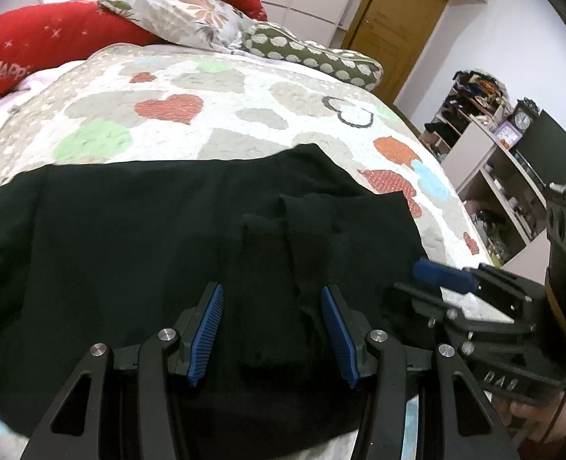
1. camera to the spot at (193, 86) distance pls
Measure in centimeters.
Approximately 30.1cm.
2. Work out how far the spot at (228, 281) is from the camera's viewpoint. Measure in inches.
4.8in, roughly.
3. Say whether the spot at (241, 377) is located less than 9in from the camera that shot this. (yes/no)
yes
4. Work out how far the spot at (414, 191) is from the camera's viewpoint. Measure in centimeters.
30.1cm, roughly.
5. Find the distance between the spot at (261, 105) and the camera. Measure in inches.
That's 12.4in.
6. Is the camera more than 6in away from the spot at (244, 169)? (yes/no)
yes
